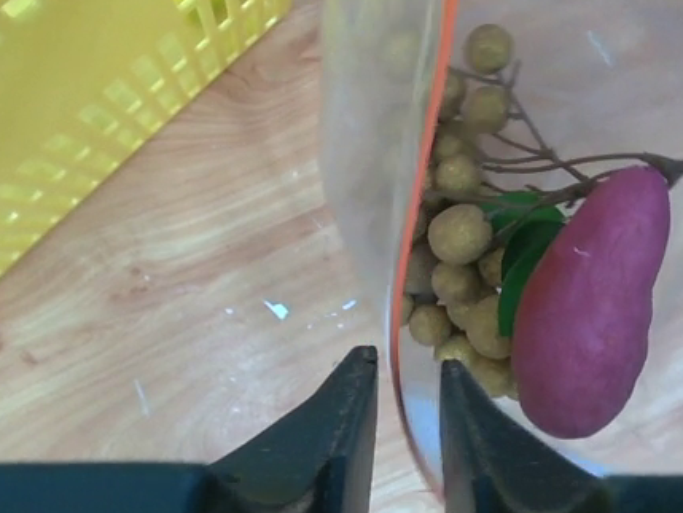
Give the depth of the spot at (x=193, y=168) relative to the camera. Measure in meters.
Approx. 0.38 m.
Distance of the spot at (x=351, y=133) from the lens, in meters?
Approx. 0.37 m.
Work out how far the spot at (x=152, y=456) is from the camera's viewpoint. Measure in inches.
Approx. 15 in.
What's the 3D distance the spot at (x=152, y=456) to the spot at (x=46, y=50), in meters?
Approx. 0.24 m.
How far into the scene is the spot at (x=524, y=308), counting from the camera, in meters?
Approx. 0.22 m.
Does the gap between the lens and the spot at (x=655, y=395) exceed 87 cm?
Nope.
